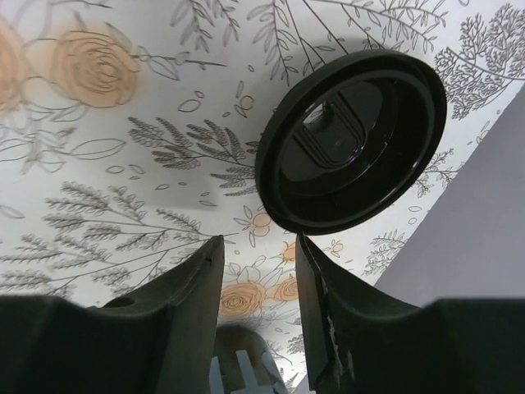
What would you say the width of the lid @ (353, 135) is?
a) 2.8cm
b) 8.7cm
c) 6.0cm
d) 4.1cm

b

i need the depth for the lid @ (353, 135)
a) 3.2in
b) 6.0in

b

